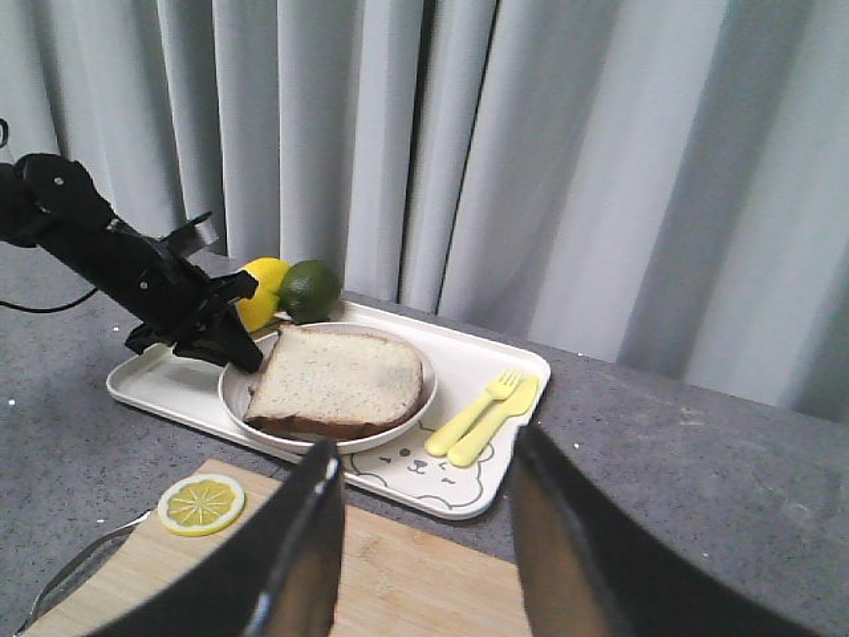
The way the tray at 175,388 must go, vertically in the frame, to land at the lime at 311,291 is up.
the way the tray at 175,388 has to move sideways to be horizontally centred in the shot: right.
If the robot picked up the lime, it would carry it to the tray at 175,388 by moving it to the left in the frame.
